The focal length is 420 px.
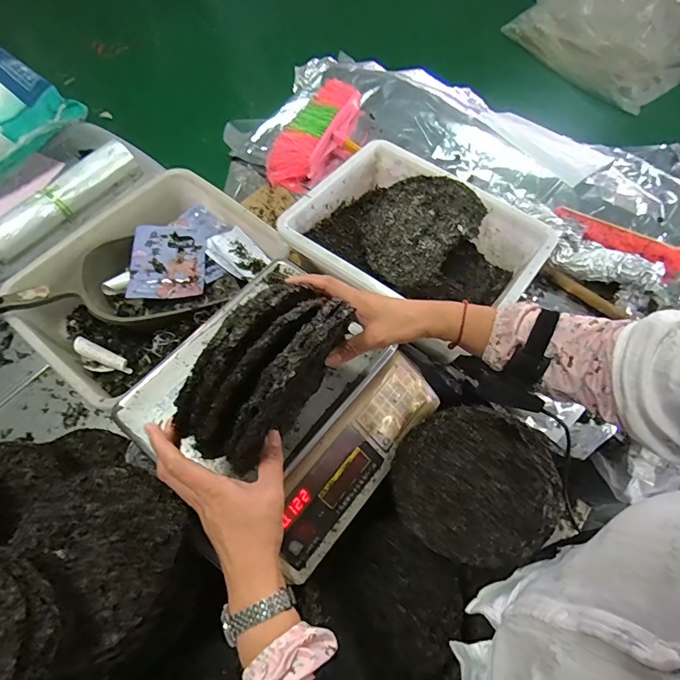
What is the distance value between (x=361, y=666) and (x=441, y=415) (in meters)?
0.358

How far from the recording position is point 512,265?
739mm

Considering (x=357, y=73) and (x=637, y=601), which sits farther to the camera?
(x=357, y=73)

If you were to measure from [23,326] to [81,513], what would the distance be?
31.5 centimetres

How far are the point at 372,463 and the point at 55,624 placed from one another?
382 millimetres

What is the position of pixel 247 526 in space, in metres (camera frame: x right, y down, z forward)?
(-0.078, 0.159, 0.360)

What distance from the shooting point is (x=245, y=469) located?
405 mm

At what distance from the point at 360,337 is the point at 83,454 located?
573mm

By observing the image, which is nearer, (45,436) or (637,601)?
(637,601)

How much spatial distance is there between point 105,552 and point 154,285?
41.5 cm

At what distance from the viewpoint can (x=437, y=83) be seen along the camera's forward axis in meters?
1.052

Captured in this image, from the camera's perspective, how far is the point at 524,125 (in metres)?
0.967

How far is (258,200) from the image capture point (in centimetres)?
85.6

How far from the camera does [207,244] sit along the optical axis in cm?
78.2

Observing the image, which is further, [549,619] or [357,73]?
[357,73]

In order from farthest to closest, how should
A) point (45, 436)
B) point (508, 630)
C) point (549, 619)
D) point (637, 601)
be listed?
point (45, 436) > point (508, 630) > point (549, 619) > point (637, 601)

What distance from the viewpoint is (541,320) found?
0.436 metres

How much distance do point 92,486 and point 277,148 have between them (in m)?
0.672

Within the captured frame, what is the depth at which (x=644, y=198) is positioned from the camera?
0.861 m

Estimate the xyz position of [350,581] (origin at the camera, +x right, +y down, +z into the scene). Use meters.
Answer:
(0.017, 0.355, 0.613)

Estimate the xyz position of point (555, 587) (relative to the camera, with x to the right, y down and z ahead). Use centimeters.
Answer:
(15.5, 17.8, 29.4)

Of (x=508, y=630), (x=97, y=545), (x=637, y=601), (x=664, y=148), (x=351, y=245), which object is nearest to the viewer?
(x=637, y=601)

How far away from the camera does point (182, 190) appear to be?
2.719 ft
